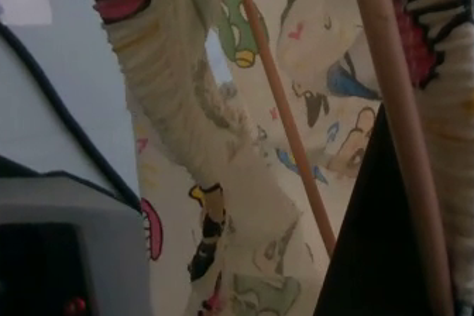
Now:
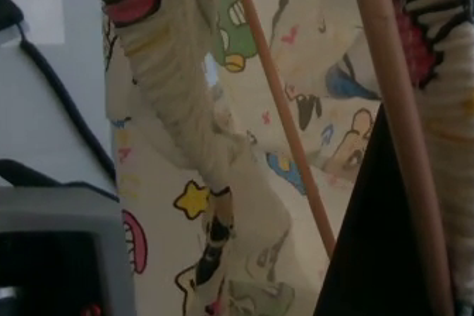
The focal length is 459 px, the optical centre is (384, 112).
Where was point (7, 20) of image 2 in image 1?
out of view
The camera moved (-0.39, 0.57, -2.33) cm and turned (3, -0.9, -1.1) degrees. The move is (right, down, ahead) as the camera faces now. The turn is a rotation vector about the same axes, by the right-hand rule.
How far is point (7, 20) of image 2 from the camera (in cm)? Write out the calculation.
In image 1: out of view, so can't triangulate
Estimated depth: about 107.6 cm
